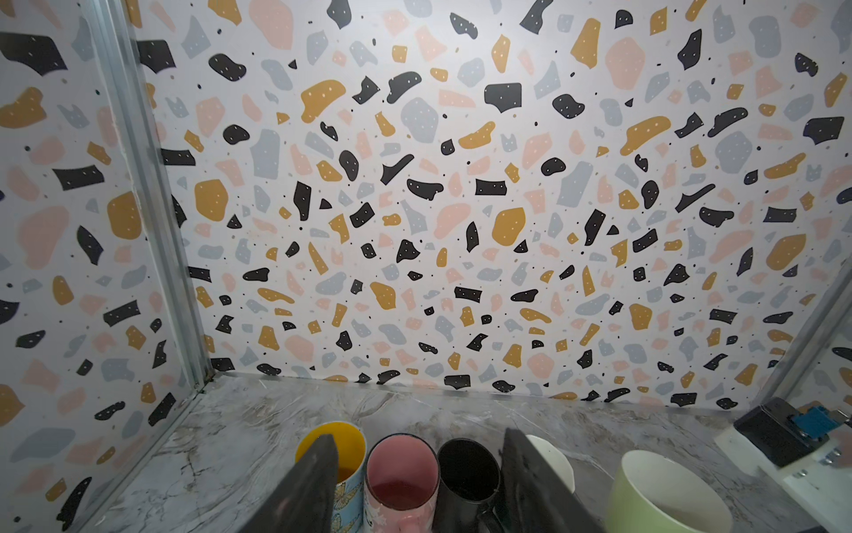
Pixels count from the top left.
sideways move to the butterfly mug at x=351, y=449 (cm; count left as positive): 8.7
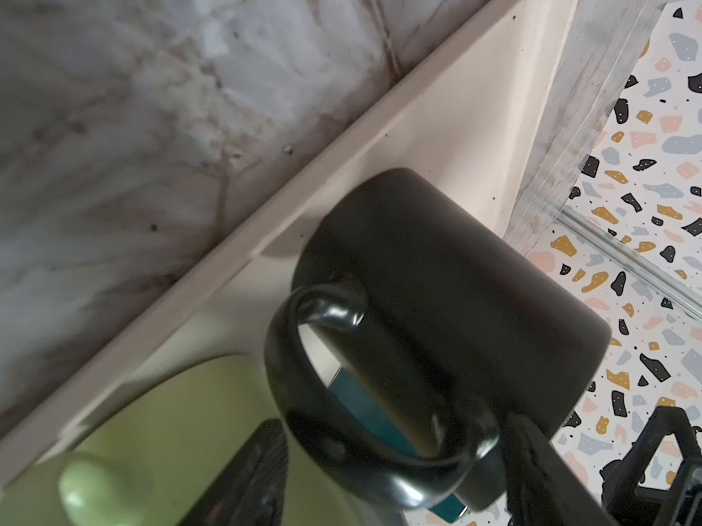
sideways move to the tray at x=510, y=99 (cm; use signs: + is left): -6.6
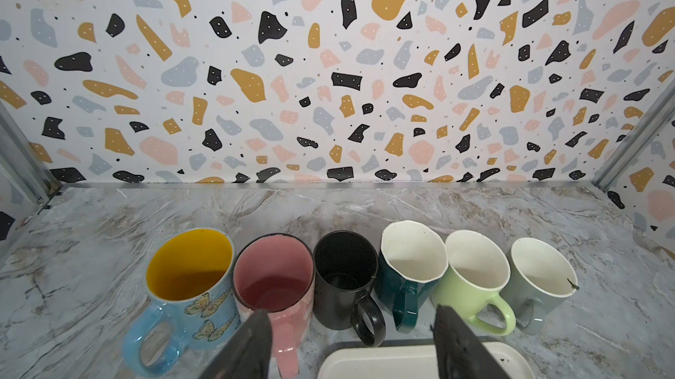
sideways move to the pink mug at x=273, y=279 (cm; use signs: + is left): 10.2
